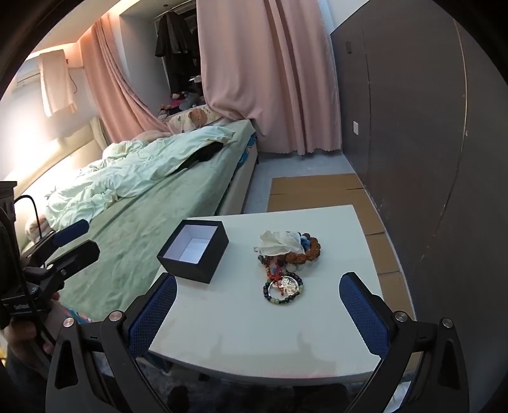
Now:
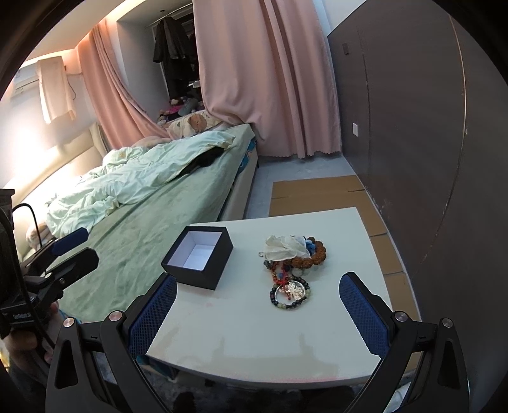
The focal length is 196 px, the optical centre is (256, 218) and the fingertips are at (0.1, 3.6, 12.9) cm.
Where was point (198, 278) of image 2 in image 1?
[193, 271]
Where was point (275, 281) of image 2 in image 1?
[268, 276]
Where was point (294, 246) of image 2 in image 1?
[289, 242]
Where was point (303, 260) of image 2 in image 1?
[297, 256]
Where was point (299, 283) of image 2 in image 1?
[293, 278]
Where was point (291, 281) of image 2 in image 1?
[285, 277]
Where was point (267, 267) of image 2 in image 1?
[261, 261]
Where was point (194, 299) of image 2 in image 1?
[188, 292]
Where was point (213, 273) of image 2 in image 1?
[208, 266]
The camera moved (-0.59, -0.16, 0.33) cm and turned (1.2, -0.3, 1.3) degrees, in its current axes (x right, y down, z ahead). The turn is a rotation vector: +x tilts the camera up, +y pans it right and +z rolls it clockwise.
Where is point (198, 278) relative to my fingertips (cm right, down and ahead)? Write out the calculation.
In image 1: (193, 271)
Lens distortion: small
With the camera's turn undone = (193, 271) rotated by (-1.2, 0.3, -1.3) degrees = (195, 277)
Disparity in x = 195 - 198 = -3 px, too small to triangulate
Depth ≈ 32.6 cm
Right of the camera ≈ -10.2 cm
Down from the camera ≈ 10.6 cm
Offset = (right, down, depth) - fingertips = (-10.2, 10.6, 32.6) - (0.1, 3.6, 12.9) = (-10.3, 7.0, 19.7) cm
Between the fingers? no
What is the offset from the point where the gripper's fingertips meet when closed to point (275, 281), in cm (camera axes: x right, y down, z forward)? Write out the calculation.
In image 1: (268, 276)
Lens distortion: small
With the camera's turn undone = (268, 276) rotated by (-1.2, 0.3, -1.3) degrees = (270, 280)
Disparity in x = 270 - 275 = -5 px, too small to triangulate
Depth ≈ 31.9 cm
Right of the camera ≈ 3.2 cm
Down from the camera ≈ 10.6 cm
Offset = (right, down, depth) - fingertips = (3.2, 10.6, 31.9) - (0.1, 3.6, 12.9) = (3.1, 7.0, 19.0) cm
Between the fingers? no
